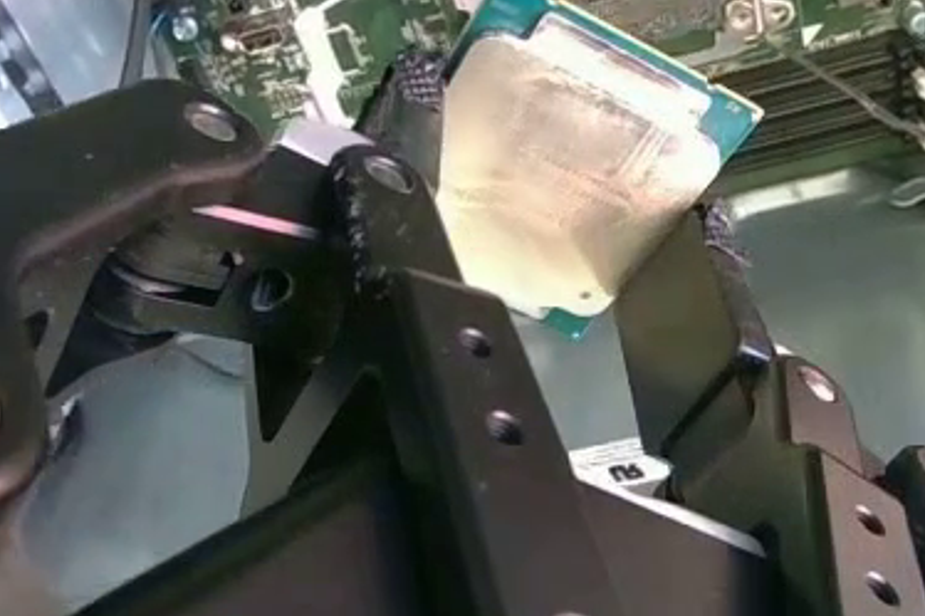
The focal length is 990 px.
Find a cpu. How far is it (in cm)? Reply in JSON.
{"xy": [567, 159], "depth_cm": 14.5}
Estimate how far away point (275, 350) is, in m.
0.109
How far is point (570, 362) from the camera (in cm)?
30.6
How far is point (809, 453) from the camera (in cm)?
10.1
